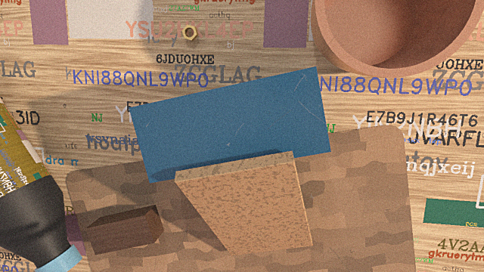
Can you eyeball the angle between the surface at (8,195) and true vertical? 46 degrees.
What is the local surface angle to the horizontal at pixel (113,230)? 0 degrees.
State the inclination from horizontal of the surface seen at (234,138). 0 degrees.
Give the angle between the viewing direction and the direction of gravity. 14 degrees.
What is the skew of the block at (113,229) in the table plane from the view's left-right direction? 16 degrees.
